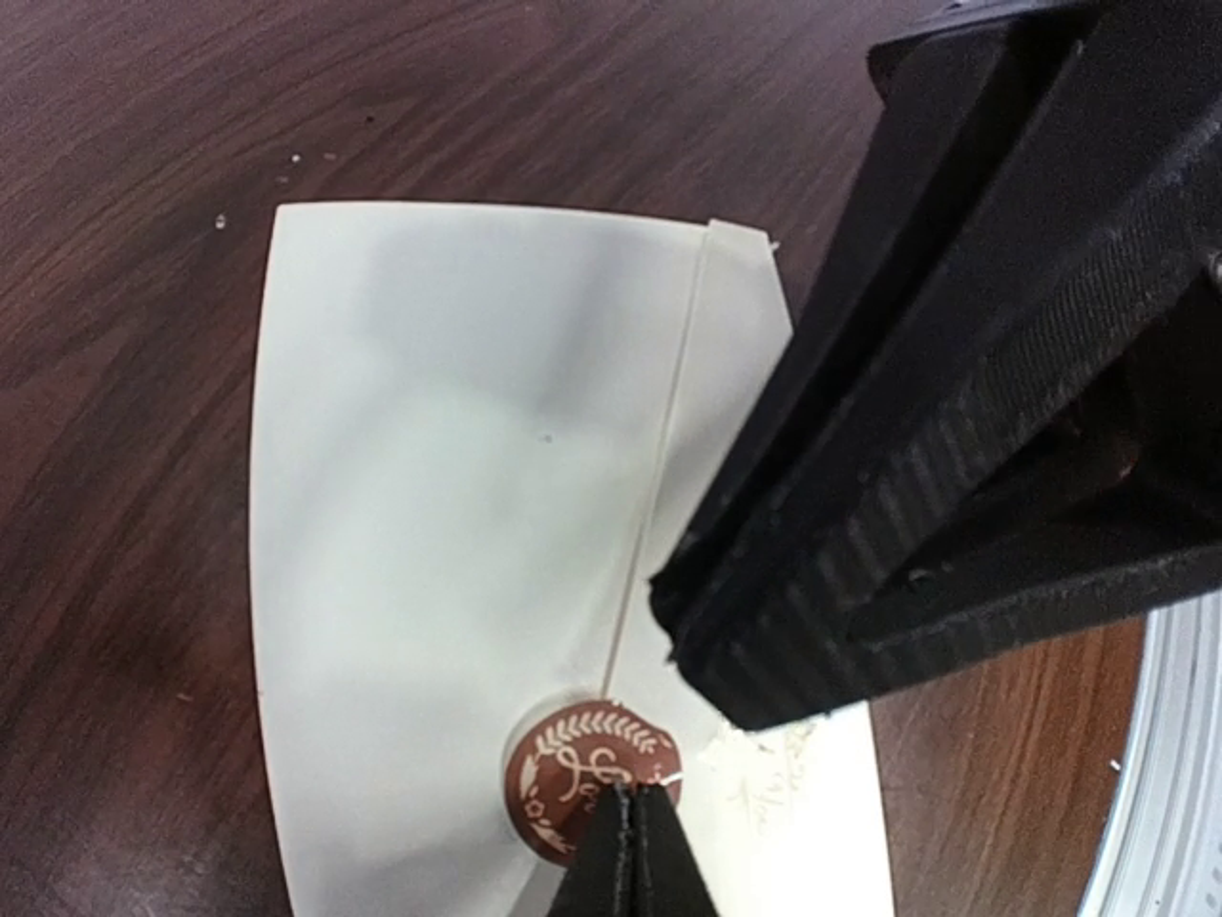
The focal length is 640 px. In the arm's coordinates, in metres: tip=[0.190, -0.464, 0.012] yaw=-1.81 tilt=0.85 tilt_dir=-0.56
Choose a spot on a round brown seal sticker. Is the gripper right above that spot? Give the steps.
Round brown seal sticker: at (596, 744)
Spot straight below the gripper: (622, 806)
Error right in the picture ~ -0.006 m
Error up in the picture ~ 0.011 m
Picture right, in the arm's axes = (cos(yaw), sin(yaw)) = (cos(-1.81), sin(-1.81)) = (-0.237, -0.972)
Picture up, in the arm's axes = (-sin(yaw), cos(yaw)) = (0.972, -0.237)
Move = error right * picture right + error up * picture up = -0.006 * (-0.237, -0.972) + 0.011 * (0.972, -0.237) = (0.012, 0.003) m
Goal = tip + move = (0.190, -0.464) + (0.012, 0.003) = (0.202, -0.461) m
Distance to move = sqrt(0.012**2 + 0.003**2) = 0.012 m
Lined up (within 0.02 m)? 0.012 < 0.02, so yes
